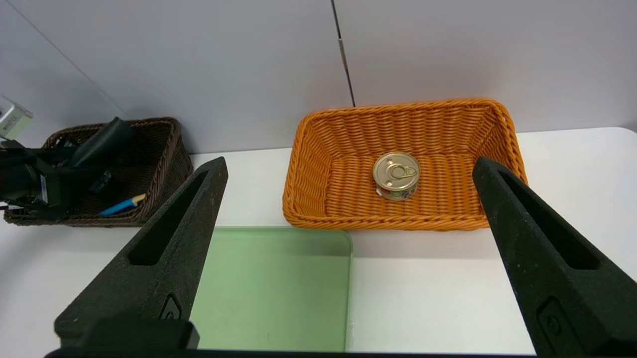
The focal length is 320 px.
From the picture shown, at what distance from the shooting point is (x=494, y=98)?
45.5 centimetres

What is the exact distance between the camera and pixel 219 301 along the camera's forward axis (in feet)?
1.525

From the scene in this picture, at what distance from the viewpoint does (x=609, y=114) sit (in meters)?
0.456

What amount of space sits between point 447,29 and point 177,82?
387 mm

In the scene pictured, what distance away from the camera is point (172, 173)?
53.5 centimetres

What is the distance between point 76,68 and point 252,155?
30.1cm

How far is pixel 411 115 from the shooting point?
0.473m

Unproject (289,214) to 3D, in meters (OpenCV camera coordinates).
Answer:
(-0.040, 0.043, 0.418)

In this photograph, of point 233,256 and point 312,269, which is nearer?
point 312,269

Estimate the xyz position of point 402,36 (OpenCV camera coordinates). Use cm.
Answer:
(9.9, -17.6, 39.1)

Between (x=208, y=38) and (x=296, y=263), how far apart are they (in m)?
0.331

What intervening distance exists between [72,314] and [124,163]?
0.701 m

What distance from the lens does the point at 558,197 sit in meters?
0.436

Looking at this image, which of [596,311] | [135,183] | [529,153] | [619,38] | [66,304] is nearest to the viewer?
[596,311]

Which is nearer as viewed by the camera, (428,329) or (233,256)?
(428,329)

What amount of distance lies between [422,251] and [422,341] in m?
0.112

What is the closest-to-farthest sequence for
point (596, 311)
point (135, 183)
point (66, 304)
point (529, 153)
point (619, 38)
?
point (596, 311) → point (619, 38) → point (529, 153) → point (66, 304) → point (135, 183)

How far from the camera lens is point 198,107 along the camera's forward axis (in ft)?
1.755

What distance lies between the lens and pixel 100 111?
57.3cm

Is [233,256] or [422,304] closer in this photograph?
[422,304]

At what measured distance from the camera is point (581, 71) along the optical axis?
0.406 meters

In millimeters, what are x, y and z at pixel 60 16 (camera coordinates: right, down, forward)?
(-339, -215, 417)

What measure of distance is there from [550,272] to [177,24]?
1.525ft
